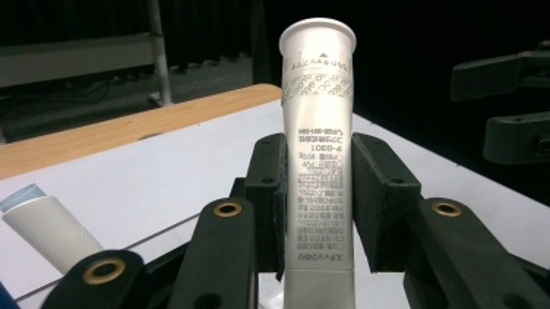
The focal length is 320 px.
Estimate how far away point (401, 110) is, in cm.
79.9
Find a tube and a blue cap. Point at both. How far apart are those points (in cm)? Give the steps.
Tube: pixel (318, 147), depth ≈ 8.8 cm
Blue cap: pixel (22, 196), depth ≈ 8.6 cm
Gap across the image ≈ 8.2 cm
Depth gap = 8.8 − 8.6 = 0.2 cm
Total distance = √(gap across the image² + depth gap²) = √(8.2² + 0.2²) = 8.2 cm
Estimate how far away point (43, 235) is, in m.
0.086
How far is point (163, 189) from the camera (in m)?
0.289
